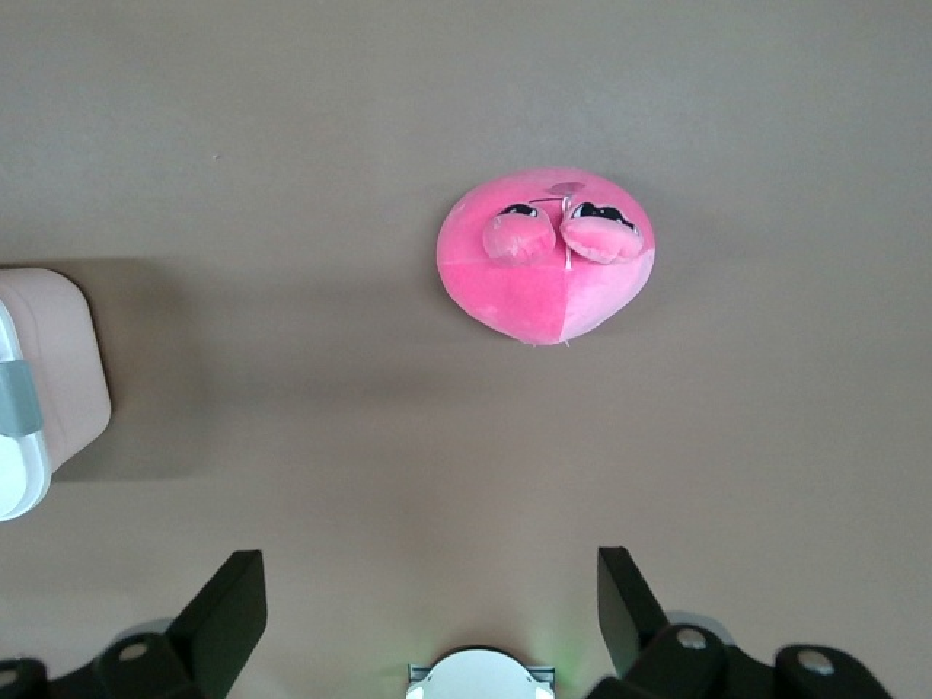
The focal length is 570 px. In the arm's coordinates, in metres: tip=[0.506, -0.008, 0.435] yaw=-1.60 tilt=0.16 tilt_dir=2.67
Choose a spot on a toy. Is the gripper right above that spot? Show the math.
Toy: pixel (545, 251)
Where the gripper would land: (479, 320)
Error right in the image ≈ 0.049 m
Error up in the image ≈ 0.067 m
Image right, in the arm's axes = (cos(yaw), sin(yaw)) = (cos(-1.60), sin(-1.60)) = (-0.029, -1.000)
Image up, in the arm's axes = (-sin(yaw), cos(yaw)) = (1.000, -0.029)
Move = error right · image right + error up · image up = 0.049 · (-0.029, -1.000) + 0.067 · (1.000, -0.029) = (0.066, -0.051) m
Target = tip + move = (0.506, -0.008) + (0.066, -0.051) = (0.572, -0.059) m
Length of the move = √(0.066² + (-0.051)²) = 0.083 m
Lined up (within 0.02 m)? 0.083 ≥ 0.02, so no
